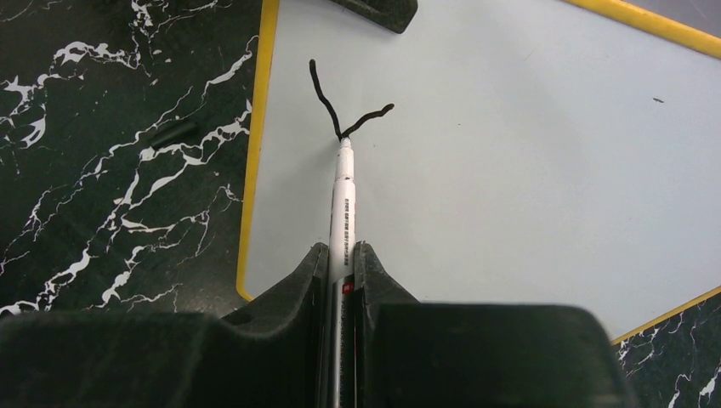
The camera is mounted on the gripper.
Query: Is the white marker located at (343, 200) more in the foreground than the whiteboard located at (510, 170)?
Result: yes
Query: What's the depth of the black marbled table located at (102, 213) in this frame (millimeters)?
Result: 308 mm
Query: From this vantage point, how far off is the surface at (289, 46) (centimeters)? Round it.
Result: 15 cm
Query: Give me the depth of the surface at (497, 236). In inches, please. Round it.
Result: 9 in
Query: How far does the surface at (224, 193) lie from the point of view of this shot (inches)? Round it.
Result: 13 in
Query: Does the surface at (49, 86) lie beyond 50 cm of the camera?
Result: no
